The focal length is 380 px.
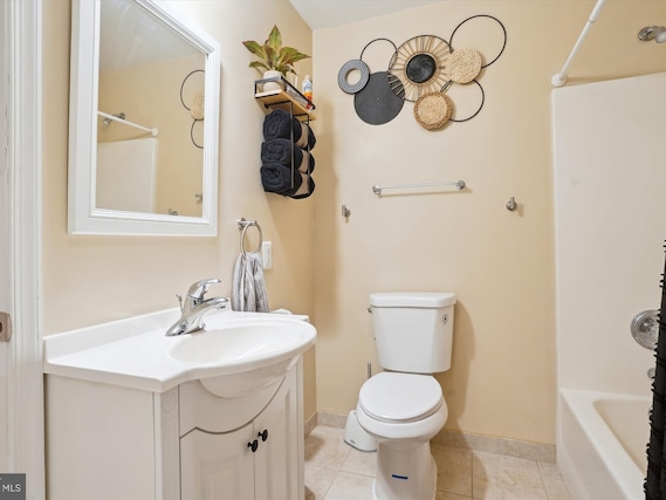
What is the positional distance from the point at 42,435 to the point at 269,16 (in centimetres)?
189

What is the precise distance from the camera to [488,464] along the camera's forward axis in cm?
189

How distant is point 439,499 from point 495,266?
111 centimetres

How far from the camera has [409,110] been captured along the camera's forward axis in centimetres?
209

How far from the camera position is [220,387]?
2.76 feet

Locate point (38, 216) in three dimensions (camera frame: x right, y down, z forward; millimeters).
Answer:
(-668, -77, 825)

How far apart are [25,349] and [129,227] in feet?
1.26

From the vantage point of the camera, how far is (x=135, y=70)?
1086mm

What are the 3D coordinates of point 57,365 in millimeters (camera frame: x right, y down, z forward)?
(-613, 258, 813)

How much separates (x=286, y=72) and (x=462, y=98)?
0.94 metres

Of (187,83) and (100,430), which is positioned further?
(187,83)

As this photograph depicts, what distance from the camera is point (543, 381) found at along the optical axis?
6.28 feet

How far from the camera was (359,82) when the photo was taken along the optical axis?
216cm

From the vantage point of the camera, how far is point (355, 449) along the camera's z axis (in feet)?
6.57

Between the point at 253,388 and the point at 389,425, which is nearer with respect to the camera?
the point at 253,388

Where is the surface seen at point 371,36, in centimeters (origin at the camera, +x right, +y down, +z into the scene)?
(22, -122, 216)

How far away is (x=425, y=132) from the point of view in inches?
81.2

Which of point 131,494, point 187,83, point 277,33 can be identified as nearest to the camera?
point 131,494

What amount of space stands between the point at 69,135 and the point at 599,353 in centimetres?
221

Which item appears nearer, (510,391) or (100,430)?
(100,430)

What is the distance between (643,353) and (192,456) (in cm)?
194

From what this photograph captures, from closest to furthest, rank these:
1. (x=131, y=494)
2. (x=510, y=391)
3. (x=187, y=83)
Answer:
1. (x=131, y=494)
2. (x=187, y=83)
3. (x=510, y=391)

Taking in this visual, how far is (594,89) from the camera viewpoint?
5.89 ft
